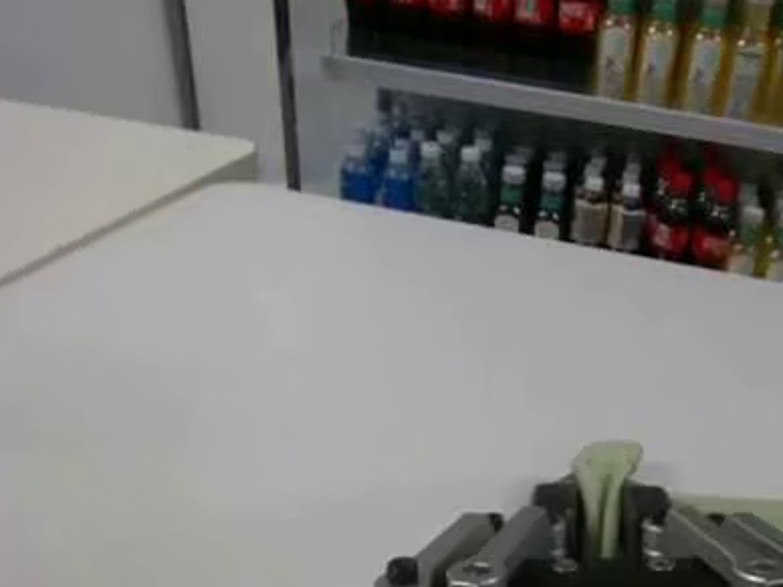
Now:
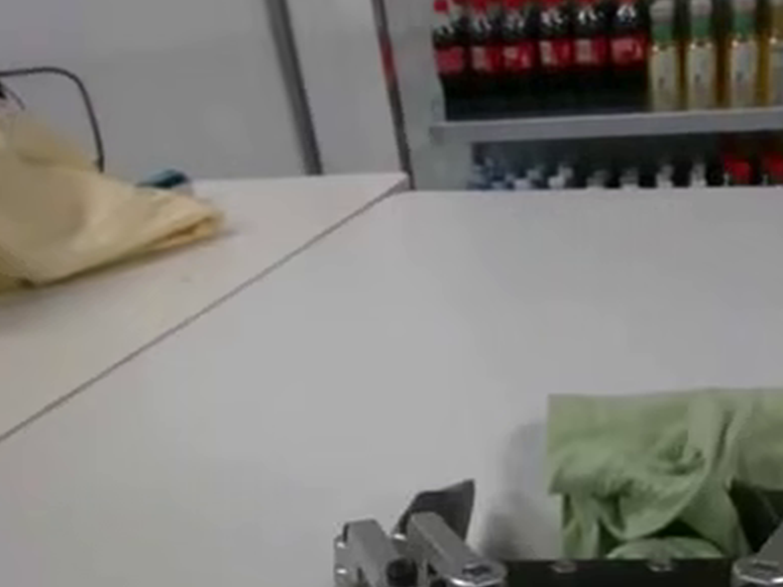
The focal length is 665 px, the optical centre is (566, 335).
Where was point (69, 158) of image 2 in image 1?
out of view
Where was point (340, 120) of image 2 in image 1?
[223, 19]
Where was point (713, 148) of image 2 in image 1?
[652, 147]
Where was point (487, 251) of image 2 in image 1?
[328, 345]
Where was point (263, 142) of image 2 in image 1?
[120, 25]
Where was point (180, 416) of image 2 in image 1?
out of view
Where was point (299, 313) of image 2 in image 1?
out of view
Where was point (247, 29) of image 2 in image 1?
out of view
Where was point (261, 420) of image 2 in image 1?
out of view
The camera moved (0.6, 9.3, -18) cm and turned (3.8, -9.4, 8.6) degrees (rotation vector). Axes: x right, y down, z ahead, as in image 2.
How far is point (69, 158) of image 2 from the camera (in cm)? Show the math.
Match in image 1: out of view, so can't triangulate
Depth by eye ≈ 54.8 cm
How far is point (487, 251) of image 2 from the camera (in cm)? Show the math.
Match in image 1: (328, 345)
Lens distortion: small
Without the rotation = (328, 345) rotated by (-3.8, 9.4, -8.6) degrees = (451, 414)
Disparity in y = 414 - 251 = 163 px
Pixels from centre = 414 - 335 = 79 px
Depth = (focal length * move down - pixels from centre * move ahead) / disparity = (665 * 9.3 - 79 * (-18)) / 163 = (6184.5 - (-1422)) / 163 = 7606.5 / 163 = 46.7 cm
